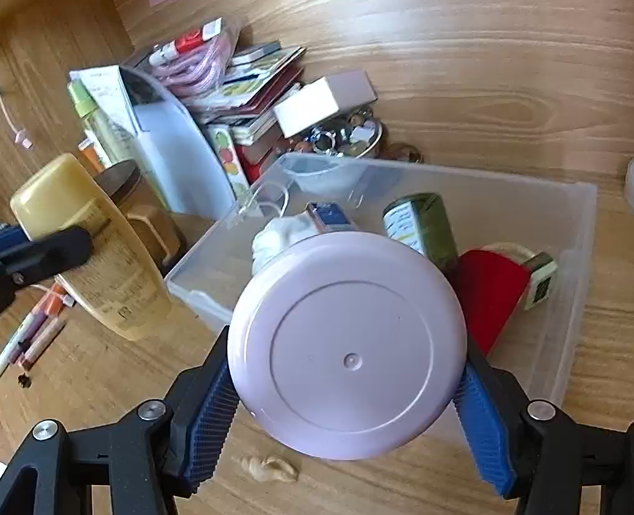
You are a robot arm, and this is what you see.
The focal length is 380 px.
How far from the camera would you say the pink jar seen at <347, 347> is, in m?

0.089

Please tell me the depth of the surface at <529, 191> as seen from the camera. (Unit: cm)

21.9

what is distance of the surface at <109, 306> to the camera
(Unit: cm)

17.0

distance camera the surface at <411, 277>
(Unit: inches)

3.5

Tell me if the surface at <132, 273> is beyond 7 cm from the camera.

yep

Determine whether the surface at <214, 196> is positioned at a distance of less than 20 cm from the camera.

nope

